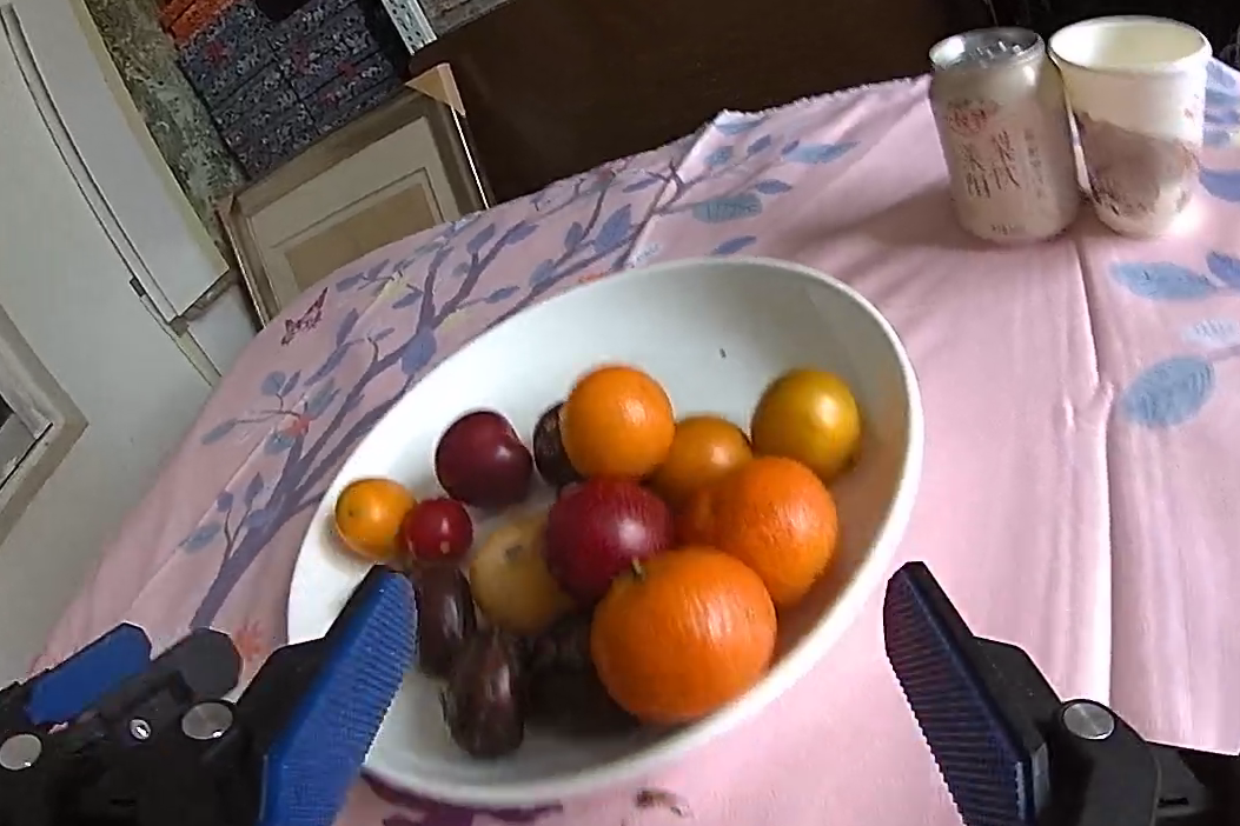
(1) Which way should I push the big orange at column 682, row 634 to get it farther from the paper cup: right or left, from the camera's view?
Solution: left
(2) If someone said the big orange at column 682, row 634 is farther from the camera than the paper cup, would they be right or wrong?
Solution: wrong
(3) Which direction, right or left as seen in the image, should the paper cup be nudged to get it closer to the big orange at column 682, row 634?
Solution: left
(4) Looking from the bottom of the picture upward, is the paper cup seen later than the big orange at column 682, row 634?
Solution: yes
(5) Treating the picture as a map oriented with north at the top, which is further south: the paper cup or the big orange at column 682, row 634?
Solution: the big orange
